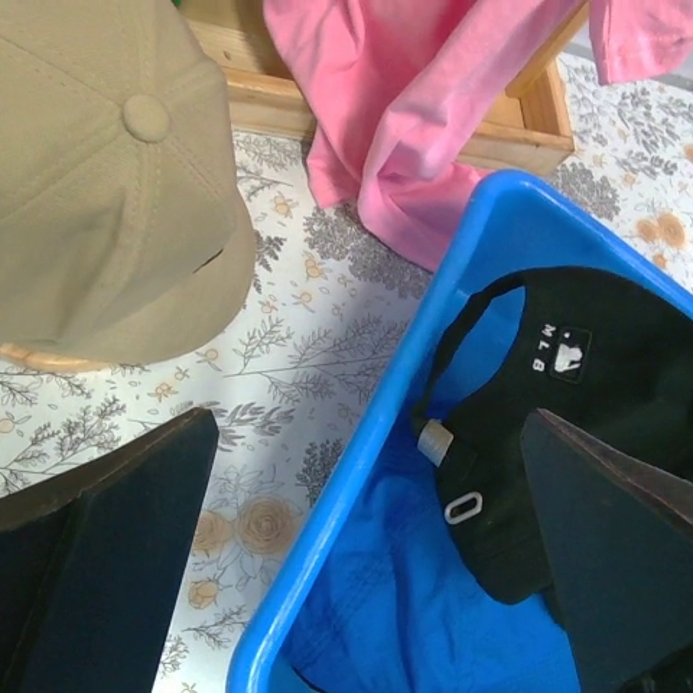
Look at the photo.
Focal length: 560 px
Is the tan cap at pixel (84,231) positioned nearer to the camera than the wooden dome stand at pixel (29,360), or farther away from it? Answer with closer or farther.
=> Closer
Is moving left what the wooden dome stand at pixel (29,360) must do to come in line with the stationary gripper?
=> No
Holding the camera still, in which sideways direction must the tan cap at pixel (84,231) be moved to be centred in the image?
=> Right
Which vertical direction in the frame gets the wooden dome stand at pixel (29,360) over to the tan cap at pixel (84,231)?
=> Up
